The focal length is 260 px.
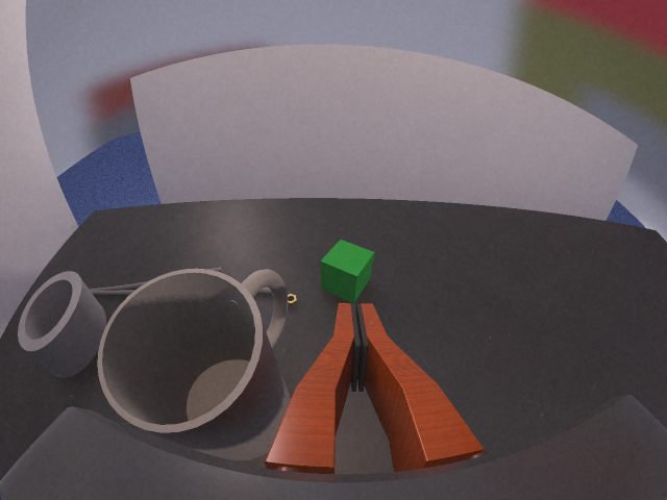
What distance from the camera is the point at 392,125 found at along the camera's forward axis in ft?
1.715

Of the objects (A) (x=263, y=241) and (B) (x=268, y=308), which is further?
(A) (x=263, y=241)

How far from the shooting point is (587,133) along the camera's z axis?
1.546 ft

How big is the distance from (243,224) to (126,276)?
16.4cm

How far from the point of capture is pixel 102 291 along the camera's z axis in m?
0.214

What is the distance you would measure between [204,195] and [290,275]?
50.0 centimetres

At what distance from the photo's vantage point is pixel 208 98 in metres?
0.463

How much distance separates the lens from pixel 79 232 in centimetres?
30.7

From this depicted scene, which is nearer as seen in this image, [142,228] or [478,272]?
[478,272]

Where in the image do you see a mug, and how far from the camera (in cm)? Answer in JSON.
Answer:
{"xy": [198, 361], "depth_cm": 16.0}

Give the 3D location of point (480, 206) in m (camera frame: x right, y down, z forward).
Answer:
(0.239, -0.070, 0.377)

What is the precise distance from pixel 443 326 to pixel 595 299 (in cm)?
25.4

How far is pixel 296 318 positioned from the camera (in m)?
0.218

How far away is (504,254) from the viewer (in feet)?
0.942

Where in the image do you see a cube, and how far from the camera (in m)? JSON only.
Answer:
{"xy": [346, 270], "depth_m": 0.214}

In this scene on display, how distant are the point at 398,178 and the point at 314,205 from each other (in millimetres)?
332

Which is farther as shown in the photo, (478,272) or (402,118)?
(402,118)

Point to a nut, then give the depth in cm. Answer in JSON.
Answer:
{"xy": [292, 302], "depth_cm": 22.4}

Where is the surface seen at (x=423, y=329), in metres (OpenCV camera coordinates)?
(0.077, 0.068, 0.210)

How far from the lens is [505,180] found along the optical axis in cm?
60.1
